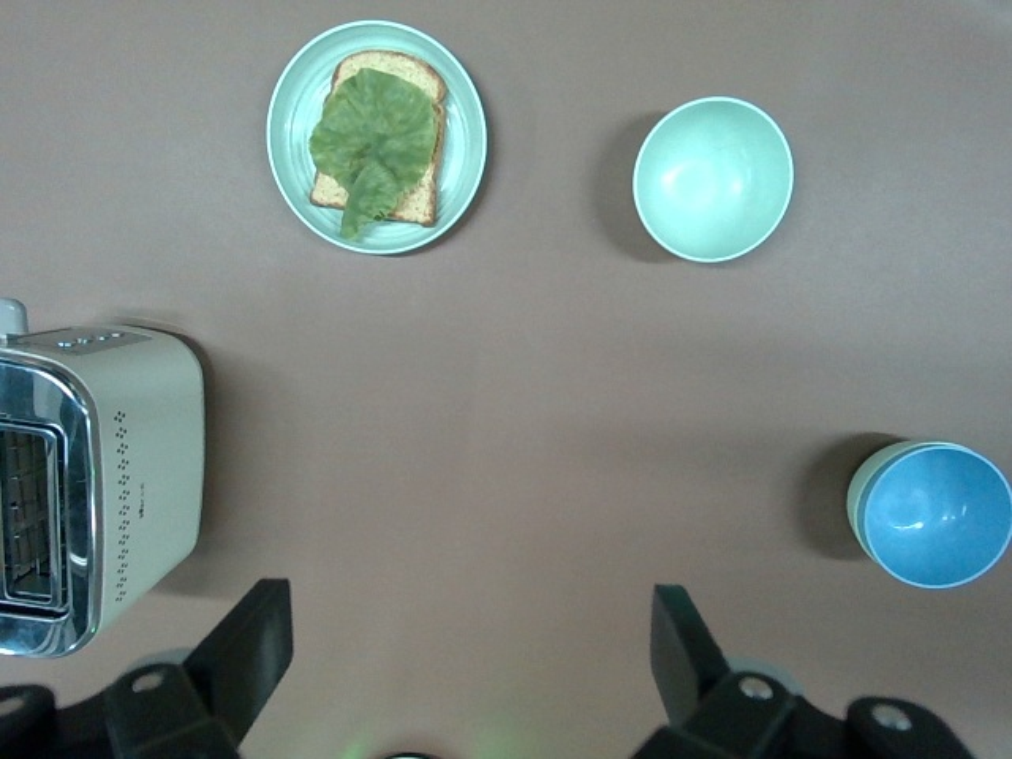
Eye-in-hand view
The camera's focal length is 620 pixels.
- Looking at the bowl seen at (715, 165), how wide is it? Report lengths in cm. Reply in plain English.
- About 13.5cm.
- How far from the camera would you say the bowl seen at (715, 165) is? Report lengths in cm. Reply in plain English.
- I'd say 55.8cm.
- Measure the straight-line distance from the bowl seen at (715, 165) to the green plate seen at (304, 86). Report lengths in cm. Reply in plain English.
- About 38.2cm apart.
